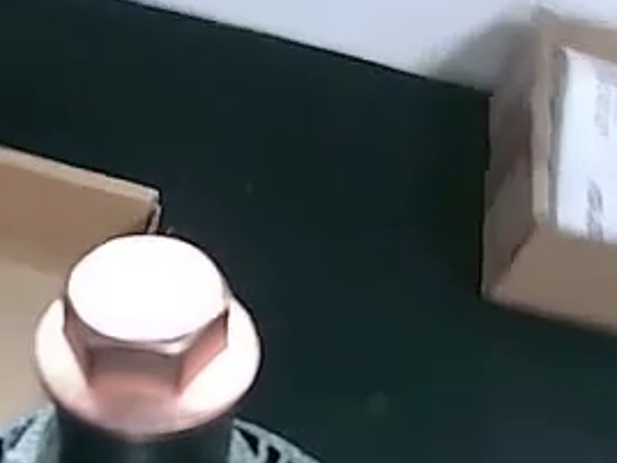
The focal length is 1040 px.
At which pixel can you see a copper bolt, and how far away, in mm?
(150, 332), 98 mm

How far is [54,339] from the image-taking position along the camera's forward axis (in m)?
0.107

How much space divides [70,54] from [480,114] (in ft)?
0.572

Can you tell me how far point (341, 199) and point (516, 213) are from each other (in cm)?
6.9

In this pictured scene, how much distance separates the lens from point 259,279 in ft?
1.263

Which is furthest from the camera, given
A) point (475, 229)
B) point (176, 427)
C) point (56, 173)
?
point (475, 229)

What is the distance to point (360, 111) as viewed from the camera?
0.445m

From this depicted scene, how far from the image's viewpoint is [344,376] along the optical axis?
36.8 cm

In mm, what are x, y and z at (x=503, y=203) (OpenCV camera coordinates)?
(71, -10, 400)

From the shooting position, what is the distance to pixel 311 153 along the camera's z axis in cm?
42.7

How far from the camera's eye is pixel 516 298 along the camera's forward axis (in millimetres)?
396

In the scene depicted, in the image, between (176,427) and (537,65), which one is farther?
(537,65)

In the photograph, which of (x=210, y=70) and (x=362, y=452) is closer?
(x=362, y=452)

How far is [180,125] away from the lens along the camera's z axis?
0.422 meters

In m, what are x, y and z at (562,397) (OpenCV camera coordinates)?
(0.088, 0.058, 0.381)

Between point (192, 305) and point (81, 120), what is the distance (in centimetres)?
32.7

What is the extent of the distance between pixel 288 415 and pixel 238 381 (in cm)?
25.2

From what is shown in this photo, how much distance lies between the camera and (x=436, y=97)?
0.457 metres
